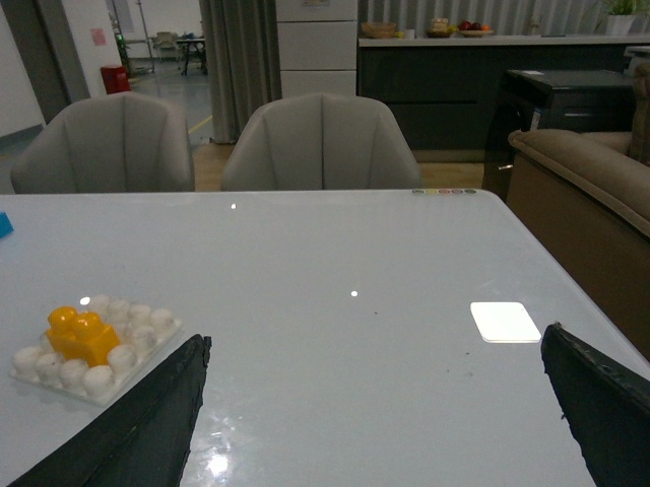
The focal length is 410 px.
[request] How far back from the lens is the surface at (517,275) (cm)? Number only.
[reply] 59.9
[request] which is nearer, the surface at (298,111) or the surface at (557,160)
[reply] surface at (298,111)
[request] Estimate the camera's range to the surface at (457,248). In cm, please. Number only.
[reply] 67.5
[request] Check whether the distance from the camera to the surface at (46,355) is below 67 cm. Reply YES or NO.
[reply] YES
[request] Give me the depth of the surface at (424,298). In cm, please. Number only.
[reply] 55.2
